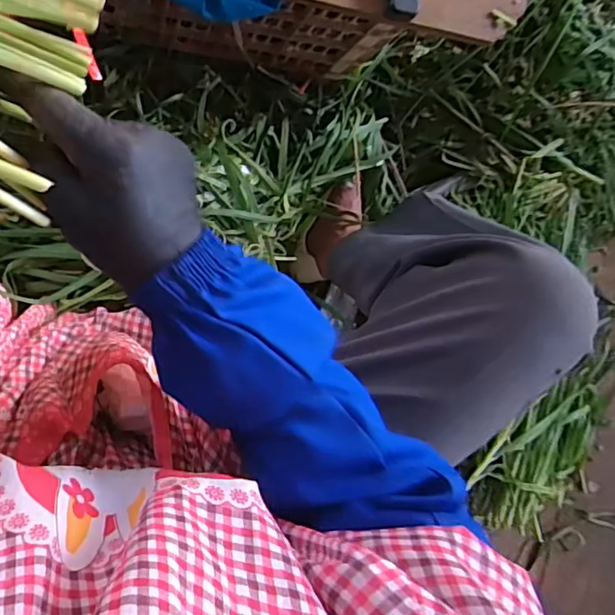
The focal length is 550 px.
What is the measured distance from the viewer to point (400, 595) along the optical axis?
23.3cm

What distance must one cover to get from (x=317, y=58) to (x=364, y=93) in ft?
0.370

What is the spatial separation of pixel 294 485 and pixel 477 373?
0.177 meters

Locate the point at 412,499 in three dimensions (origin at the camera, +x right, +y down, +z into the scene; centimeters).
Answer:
(5.0, 10.1, 30.8)

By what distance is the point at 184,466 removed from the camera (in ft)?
1.215

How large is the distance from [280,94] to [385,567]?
2.252 feet

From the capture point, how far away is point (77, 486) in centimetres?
28.0

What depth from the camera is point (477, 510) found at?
727 millimetres

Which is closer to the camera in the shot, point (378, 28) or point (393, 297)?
point (393, 297)

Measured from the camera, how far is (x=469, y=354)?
1.403ft

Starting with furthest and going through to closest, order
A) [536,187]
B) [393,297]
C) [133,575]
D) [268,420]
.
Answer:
[536,187], [393,297], [268,420], [133,575]

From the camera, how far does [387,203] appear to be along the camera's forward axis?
31.59 inches

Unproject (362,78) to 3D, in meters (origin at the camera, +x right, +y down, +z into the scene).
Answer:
(0.065, -0.316, 0.787)

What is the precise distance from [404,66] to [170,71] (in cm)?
34.2

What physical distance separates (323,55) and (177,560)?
0.655m

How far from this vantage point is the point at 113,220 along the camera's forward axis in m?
0.263

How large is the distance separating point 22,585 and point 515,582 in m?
0.225

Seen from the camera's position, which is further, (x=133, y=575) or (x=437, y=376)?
(x=437, y=376)

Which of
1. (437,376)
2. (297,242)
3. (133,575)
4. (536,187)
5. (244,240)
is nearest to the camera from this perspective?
(133,575)

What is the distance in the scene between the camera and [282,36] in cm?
64.9

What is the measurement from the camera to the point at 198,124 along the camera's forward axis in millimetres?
640

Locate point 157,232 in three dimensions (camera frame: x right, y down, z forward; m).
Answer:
(-0.077, -0.038, 0.267)

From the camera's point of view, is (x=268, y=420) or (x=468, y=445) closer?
(x=268, y=420)
